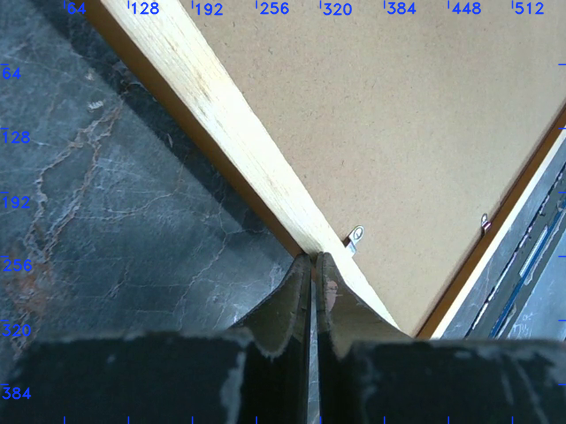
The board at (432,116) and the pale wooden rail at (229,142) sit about 12.4 centimeters from each other.
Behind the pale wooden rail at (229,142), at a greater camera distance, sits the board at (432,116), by 7.9 centimeters.
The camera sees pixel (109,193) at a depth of 11.3 centimeters.
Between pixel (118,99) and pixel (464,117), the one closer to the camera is pixel (118,99).
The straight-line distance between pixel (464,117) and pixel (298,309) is 17.2 centimeters.
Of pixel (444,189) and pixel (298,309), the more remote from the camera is pixel (444,189).
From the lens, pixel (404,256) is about 21.0 centimeters away.
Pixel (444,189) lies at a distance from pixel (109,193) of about 17.7 centimeters.
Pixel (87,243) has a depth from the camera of 11.4 centimeters.
